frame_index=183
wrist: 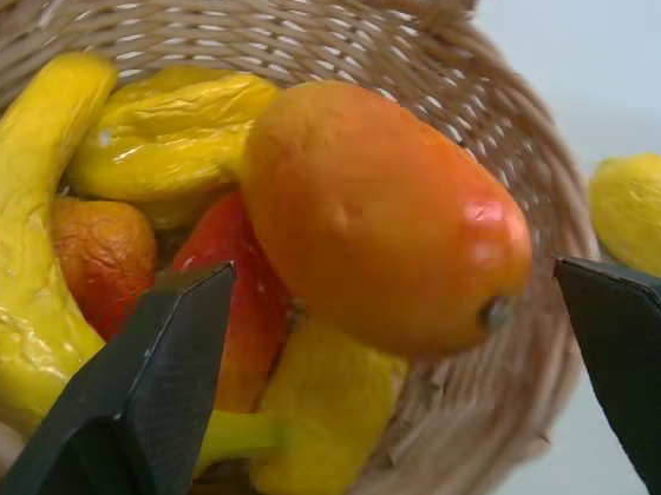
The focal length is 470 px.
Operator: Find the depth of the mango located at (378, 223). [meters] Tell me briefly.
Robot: Roughly 0.105 metres from the viewpoint.
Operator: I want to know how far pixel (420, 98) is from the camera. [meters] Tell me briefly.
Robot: 0.213 metres.
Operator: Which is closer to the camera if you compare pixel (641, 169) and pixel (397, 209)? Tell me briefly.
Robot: Closer: pixel (397, 209)
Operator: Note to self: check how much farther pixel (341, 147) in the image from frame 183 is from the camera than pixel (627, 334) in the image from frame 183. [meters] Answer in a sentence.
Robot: The gap is 0.035 metres.
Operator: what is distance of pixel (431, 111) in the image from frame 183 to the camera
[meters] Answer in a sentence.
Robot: I'd say 0.210 metres.
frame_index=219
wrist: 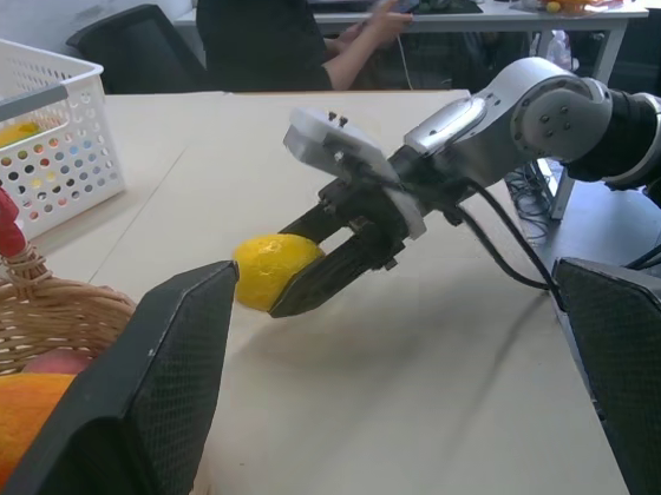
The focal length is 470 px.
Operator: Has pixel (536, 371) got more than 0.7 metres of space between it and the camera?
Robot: no
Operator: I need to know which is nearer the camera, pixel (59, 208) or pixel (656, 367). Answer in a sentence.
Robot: Pixel (656, 367) is nearer.
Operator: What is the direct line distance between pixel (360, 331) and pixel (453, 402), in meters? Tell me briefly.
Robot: Around 0.085 metres.
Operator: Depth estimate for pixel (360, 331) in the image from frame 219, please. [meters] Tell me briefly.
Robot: Approximately 0.355 metres.
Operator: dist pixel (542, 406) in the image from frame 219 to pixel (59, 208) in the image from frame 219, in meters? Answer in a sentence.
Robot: It comes to 0.481 metres.
